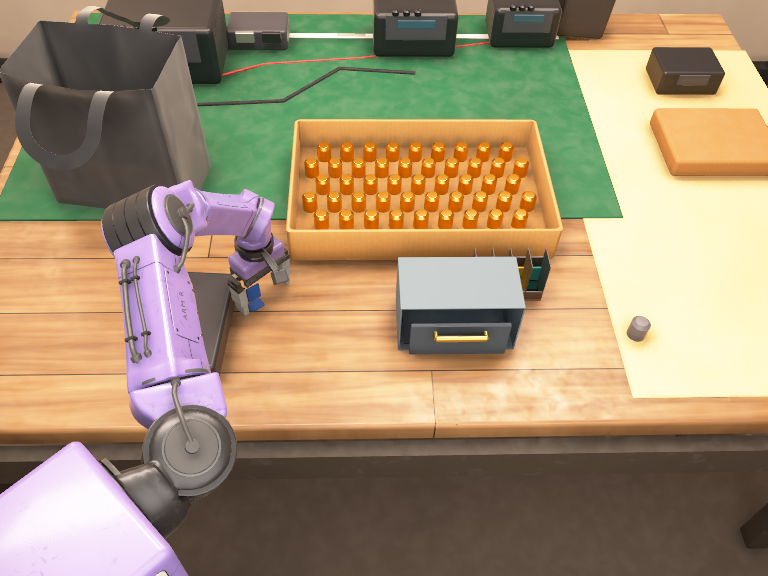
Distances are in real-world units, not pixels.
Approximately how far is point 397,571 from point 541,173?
1048mm

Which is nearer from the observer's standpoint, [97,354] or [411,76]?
[97,354]

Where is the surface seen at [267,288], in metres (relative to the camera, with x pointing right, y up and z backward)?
(-0.233, -0.001, -1.434)

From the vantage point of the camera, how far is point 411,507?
191.9 centimetres

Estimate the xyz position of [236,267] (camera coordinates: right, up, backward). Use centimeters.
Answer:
(-26.4, 3.7, -128.1)

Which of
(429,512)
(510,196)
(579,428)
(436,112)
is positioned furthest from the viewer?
(429,512)

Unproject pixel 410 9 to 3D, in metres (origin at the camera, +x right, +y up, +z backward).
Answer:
(0.068, 0.717, -1.842)

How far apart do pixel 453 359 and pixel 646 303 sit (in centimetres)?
41.6

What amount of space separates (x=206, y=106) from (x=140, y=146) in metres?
0.422

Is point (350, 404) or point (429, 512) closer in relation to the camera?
point (350, 404)

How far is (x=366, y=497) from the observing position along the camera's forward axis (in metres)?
1.934

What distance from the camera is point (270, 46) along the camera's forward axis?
6.319ft

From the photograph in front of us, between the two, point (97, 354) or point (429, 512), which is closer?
point (97, 354)

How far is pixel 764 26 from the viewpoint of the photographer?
300.1cm

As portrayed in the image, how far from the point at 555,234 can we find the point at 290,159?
0.638 metres

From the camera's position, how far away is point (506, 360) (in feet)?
4.391

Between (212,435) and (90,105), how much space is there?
75.8 centimetres

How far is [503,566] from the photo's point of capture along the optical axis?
1.828 m

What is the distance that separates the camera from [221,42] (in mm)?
1831

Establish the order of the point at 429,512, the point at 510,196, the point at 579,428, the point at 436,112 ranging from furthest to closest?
1. the point at 429,512
2. the point at 436,112
3. the point at 510,196
4. the point at 579,428

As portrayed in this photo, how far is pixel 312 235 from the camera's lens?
140.8 centimetres

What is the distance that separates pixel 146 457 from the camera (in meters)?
0.754

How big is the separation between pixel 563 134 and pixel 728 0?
1703 millimetres
